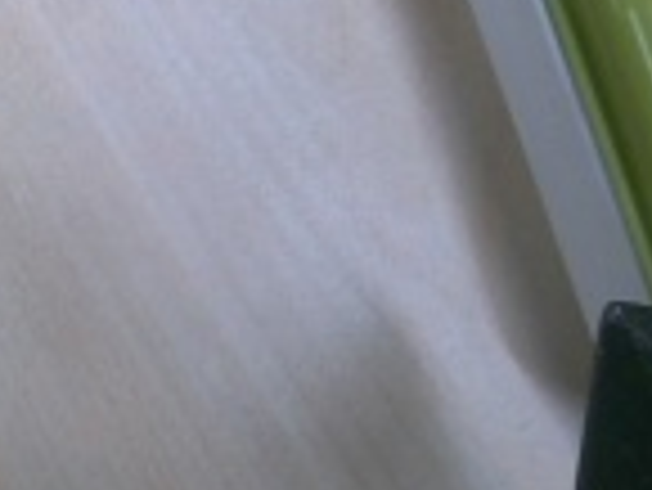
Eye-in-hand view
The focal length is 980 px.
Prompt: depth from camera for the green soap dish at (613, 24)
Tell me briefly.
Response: Its depth is about 11.8 centimetres.

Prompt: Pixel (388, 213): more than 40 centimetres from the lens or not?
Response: Nope

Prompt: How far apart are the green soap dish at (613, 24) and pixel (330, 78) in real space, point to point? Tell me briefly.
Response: Around 4.1 centimetres.

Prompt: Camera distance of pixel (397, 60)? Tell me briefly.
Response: 14.8 centimetres.

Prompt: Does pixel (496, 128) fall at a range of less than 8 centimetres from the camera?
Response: Nope

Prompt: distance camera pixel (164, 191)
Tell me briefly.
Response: 13.9 centimetres from the camera.

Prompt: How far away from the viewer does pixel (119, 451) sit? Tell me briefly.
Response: Pixel (119, 451) sits about 13.5 centimetres away.

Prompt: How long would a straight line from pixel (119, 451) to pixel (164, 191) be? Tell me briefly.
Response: Straight line: 3.8 centimetres.

